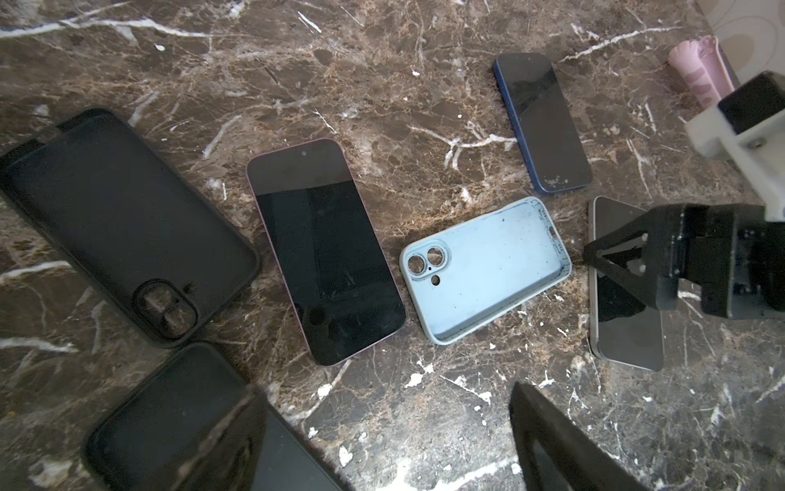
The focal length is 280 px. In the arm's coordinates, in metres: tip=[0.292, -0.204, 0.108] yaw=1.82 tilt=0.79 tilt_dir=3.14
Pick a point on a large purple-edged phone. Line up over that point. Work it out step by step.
Large purple-edged phone: at (339, 282)
Where the gripper would land: (350, 371)
Gap right in the picture: about -0.010 m
Gap up in the picture: about 0.055 m
Picture right, in the arm's axes = (cos(yaw), sin(yaw)) = (cos(1.82), sin(1.82)) = (-0.247, 0.969)
Picture up, in the arm's axes = (-sin(yaw), cos(yaw)) = (-0.969, -0.247)
Move = gap right * picture right + gap up * picture up = -0.010 * (-0.247, 0.969) + 0.055 * (-0.969, -0.247) = (-0.051, -0.023) m
Target = tip + move = (0.292, -0.204) + (-0.051, -0.023) = (0.241, -0.227) m
Length of the move = sqrt((-0.051)^2 + (-0.023)^2) = 0.056 m
Lined up already (within 0.02 m)? 0.056 >= 0.02, so no
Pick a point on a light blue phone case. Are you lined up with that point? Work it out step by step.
Light blue phone case: at (505, 260)
Where the gripper would land: (350, 371)
Gap right in the picture: about 0.131 m
Gap up in the picture: about 0.079 m
Picture right, in the arm's axes = (cos(yaw), sin(yaw)) = (cos(1.82), sin(1.82)) = (-0.247, 0.969)
Picture up, in the arm's axes = (-sin(yaw), cos(yaw)) = (-0.969, -0.247)
Move = gap right * picture right + gap up * picture up = 0.131 * (-0.247, 0.969) + 0.079 * (-0.969, -0.247) = (-0.109, 0.107) m
Target = tip + move = (0.292, -0.204) + (-0.109, 0.107) = (0.183, -0.097) m
Length of the move = sqrt((-0.109)^2 + 0.107^2) = 0.153 m
Lined up (within 0.02 m)? 0.153 >= 0.02, so no
